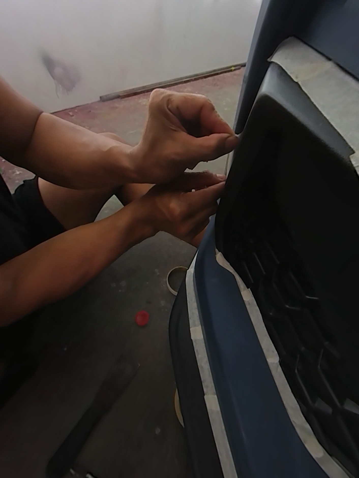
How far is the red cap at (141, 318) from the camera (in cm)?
47.5
